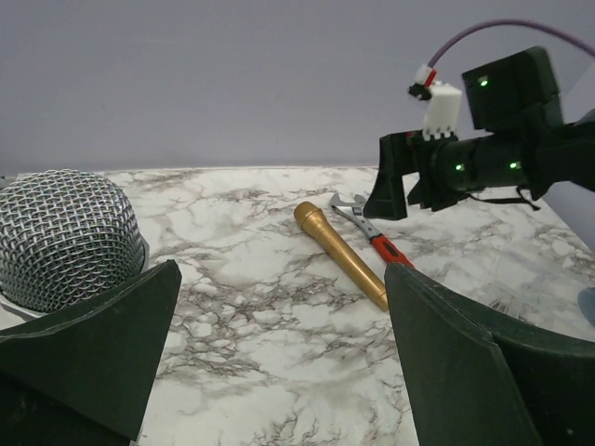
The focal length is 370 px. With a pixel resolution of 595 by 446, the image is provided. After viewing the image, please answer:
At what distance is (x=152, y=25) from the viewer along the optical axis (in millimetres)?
527

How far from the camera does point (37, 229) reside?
10.2 centimetres

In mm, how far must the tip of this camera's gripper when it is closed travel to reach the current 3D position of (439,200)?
336

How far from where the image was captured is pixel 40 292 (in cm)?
10.8

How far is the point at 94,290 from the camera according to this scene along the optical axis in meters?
0.12

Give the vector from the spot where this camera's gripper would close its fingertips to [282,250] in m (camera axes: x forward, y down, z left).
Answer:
(0.472, 0.020, 0.024)

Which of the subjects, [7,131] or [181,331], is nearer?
[181,331]

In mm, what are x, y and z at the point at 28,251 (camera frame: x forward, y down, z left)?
(101, 7, 76)

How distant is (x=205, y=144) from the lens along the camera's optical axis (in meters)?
0.70

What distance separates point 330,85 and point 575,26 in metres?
0.50

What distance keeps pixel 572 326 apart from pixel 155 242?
71.5 cm

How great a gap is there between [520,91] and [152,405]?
19.92 inches

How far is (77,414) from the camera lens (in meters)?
0.08

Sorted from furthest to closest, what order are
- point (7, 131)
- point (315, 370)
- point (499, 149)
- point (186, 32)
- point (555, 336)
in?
point (7, 131), point (186, 32), point (315, 370), point (499, 149), point (555, 336)

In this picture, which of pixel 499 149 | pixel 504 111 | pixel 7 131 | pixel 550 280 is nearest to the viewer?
pixel 504 111

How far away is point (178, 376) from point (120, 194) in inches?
15.68

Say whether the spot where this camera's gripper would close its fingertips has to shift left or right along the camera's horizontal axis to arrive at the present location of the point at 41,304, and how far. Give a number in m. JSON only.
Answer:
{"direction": "left", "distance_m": 0.073}

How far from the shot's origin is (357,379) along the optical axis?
49.2 cm

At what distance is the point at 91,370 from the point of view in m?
0.09

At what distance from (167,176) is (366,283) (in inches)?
16.59

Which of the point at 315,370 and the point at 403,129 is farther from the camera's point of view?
the point at 403,129

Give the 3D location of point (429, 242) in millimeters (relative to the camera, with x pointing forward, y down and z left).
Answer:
(700, 30, -250)

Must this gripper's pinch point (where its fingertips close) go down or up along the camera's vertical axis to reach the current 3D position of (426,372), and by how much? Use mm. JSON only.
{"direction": "down", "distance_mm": 23}

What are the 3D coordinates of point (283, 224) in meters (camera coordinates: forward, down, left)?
(0.663, -0.006, 0.031)

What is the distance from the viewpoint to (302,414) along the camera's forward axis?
17.70 inches

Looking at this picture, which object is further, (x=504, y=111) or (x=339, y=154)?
(x=339, y=154)

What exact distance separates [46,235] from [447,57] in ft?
2.49
